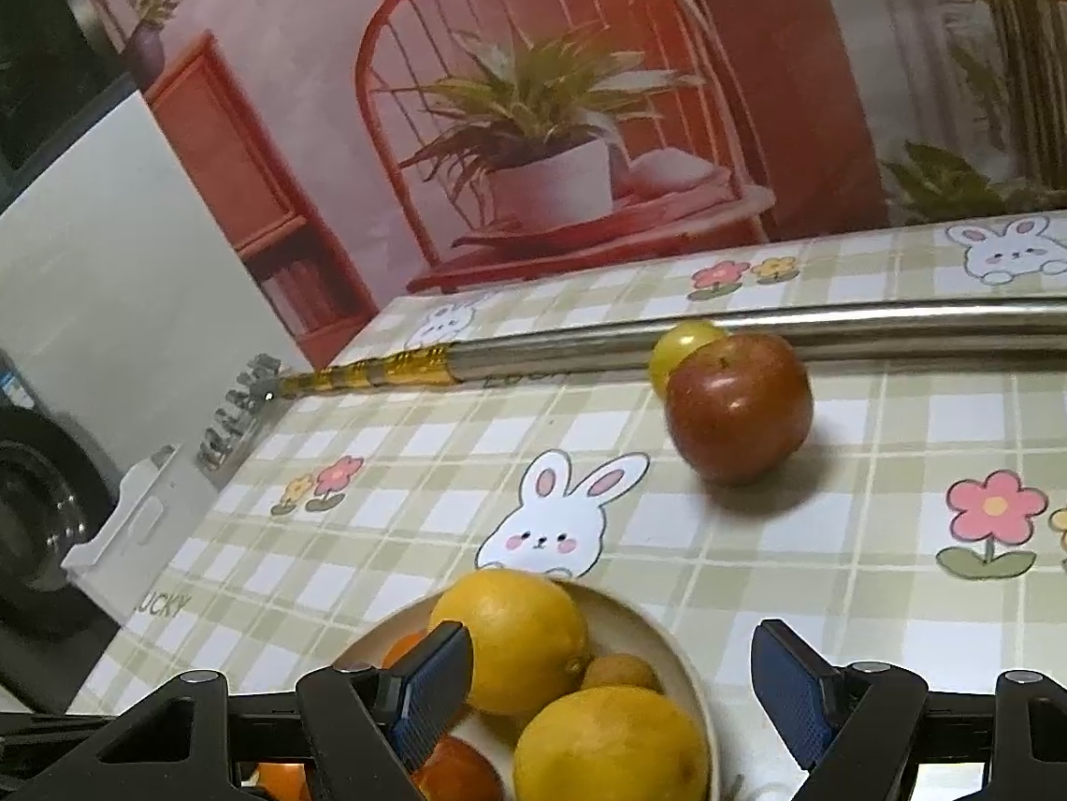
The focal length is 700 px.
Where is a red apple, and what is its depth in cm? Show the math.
Location: (738, 404)
Edge pixels: (673, 440), (806, 374)
Span in the image = √((806 - 673)² + (440 - 374)²) = 148 px
Real span ≈ 6.4 cm
Depth = focal length × real span / span in the image = 700 × 6.4 / 148 = 30.3 cm
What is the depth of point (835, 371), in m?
0.35
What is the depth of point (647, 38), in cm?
56.6
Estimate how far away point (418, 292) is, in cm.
86.4
